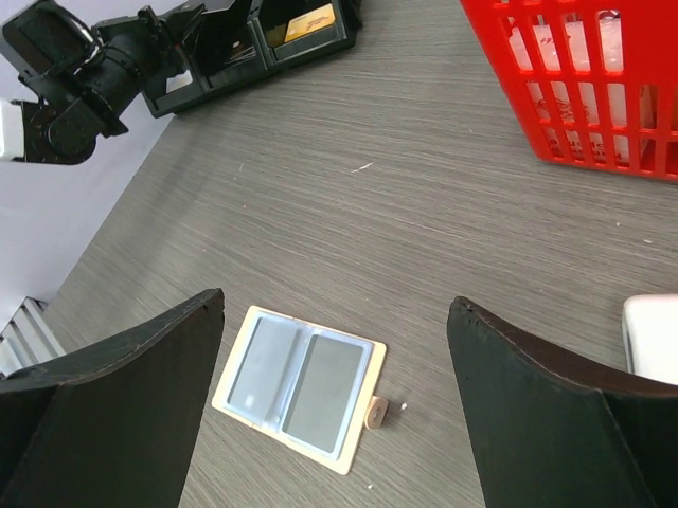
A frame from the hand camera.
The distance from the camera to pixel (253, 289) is 17.3 in.
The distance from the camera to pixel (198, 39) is 23.6 in.
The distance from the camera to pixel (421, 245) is 14.3 in.
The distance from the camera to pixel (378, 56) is 19.5 in.
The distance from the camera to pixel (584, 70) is 8.7 in.
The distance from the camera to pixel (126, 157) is 28.0 in.
